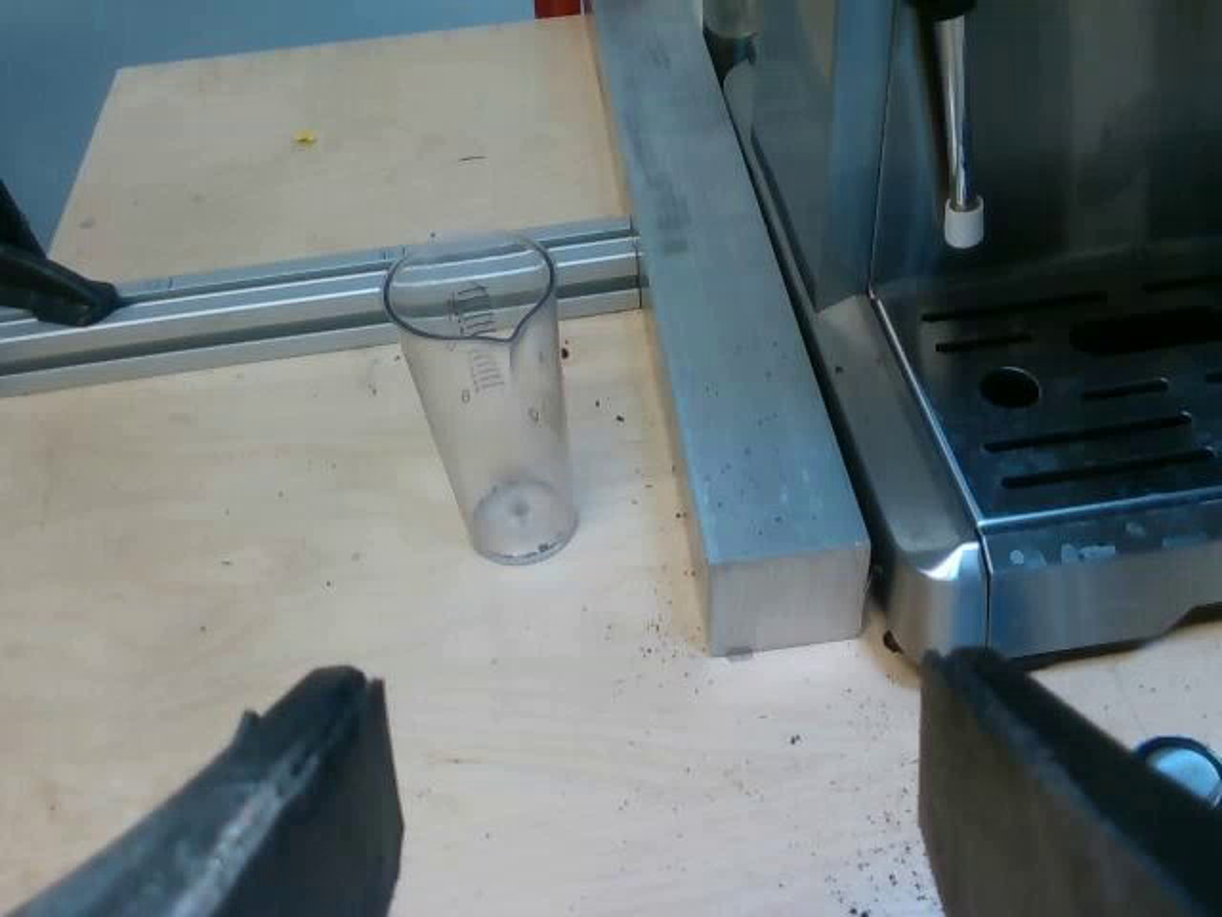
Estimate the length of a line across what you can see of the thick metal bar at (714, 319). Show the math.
Real size ~ 5.1 cm
Opposite edges: (655, 331), (791, 305)
Size in the image = sqrt((791 - 655)**2 + (331 - 305)**2) = 138 px
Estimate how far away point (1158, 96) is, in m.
0.382
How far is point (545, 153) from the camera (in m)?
0.597
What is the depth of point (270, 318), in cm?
49.2
